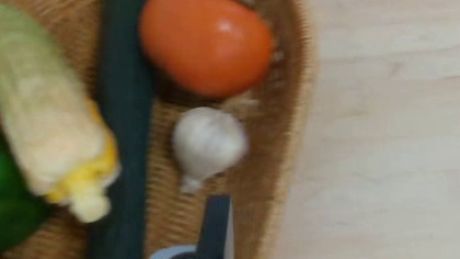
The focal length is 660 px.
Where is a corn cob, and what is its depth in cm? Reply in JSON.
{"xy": [60, 138], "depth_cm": 36.9}
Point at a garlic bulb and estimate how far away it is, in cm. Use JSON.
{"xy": [210, 141], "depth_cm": 42.2}
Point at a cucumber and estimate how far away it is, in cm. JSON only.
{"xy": [126, 72], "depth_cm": 44.4}
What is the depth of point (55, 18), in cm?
50.5
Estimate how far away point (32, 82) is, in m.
0.397
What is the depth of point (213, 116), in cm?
43.1
